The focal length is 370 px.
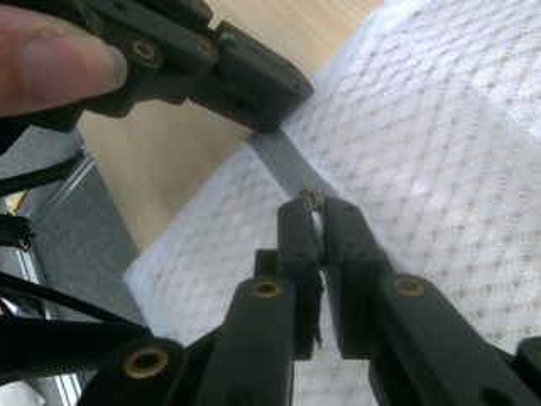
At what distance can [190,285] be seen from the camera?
150mm

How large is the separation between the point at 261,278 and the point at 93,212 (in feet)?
3.590

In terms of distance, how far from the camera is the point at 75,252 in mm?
1062

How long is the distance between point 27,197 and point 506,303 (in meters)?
1.362

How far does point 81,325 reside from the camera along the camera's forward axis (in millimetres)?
297

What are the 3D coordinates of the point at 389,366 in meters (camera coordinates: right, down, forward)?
(0.022, 0.030, 0.066)

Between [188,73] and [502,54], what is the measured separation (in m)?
0.100

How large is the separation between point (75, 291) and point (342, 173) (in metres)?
1.102

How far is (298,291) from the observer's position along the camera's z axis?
0.076 m

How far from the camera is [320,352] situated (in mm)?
114

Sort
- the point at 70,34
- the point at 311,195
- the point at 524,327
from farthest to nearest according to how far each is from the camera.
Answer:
the point at 311,195 > the point at 524,327 > the point at 70,34

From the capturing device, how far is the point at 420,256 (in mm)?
118

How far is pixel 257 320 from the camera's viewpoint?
0.060 m

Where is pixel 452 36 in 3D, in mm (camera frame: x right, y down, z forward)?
(64, -59, 126)

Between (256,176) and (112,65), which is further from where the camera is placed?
(256,176)

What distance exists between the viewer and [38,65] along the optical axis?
0.223 feet

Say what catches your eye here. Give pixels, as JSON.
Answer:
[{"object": "slider", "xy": [311, 203]}]

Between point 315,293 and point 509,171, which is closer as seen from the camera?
point 315,293
